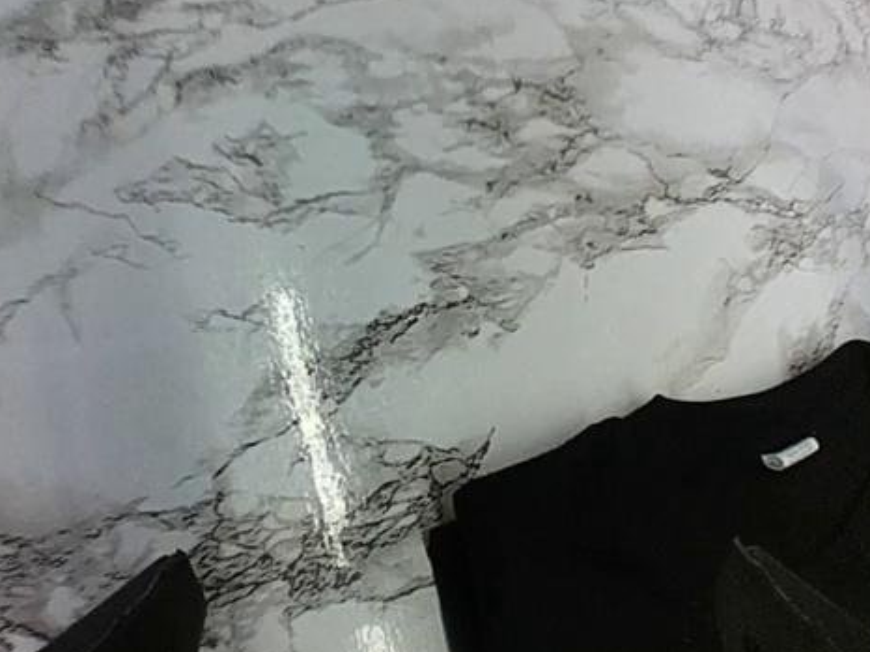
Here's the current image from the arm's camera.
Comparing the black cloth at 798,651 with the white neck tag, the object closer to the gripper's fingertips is the black cloth.
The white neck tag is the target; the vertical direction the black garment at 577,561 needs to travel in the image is up.
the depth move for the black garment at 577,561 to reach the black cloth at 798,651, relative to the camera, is closer
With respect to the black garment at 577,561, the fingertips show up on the left side of the frame.
